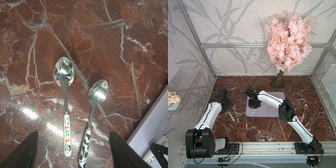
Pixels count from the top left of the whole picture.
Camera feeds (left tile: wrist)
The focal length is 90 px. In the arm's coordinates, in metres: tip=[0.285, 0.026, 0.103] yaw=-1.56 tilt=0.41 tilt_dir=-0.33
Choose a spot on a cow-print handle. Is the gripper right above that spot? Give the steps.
Cow-print handle: pixel (85, 146)
Spot straight below the gripper: (66, 106)
Offset right in the picture ≈ 0.036 m
Offset up in the picture ≈ -0.074 m
Picture right, in the arm's axes = (cos(yaw), sin(yaw)) = (cos(-1.56), sin(-1.56)) = (0.011, -1.000)
Picture up, in the arm's axes = (-sin(yaw), cos(yaw)) = (1.000, 0.011)
Move = offset right × picture right + offset up × picture up = 0.036 × (0.011, -1.000) + (-0.074) × (1.000, 0.011) = (-0.074, -0.037) m
Goal = tip + move = (0.285, 0.026) + (-0.074, -0.037) = (0.211, -0.011) m
Length of the move = √((-0.074)² + (-0.037)²) = 0.083 m
Lined up (within 0.02 m)? 0.083 ≥ 0.02, so no
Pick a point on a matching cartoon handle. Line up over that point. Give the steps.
Matching cartoon handle: pixel (67, 134)
Spot straight below the gripper: (66, 106)
Offset right in the picture ≈ 0.001 m
Offset up in the picture ≈ -0.049 m
Picture right, in the arm's axes = (cos(yaw), sin(yaw)) = (cos(-1.56), sin(-1.56)) = (0.011, -1.000)
Picture up, in the arm's axes = (-sin(yaw), cos(yaw)) = (1.000, 0.011)
Move = offset right × picture right + offset up × picture up = 0.001 × (0.011, -1.000) + (-0.049) × (1.000, 0.011) = (-0.049, -0.002) m
Goal = tip + move = (0.285, 0.026) + (-0.049, -0.002) = (0.236, 0.024) m
Length of the move = √((-0.049)² + (-0.002)²) = 0.049 m
Lined up before moving (within 0.02 m)? 0.049 ≥ 0.02, so no
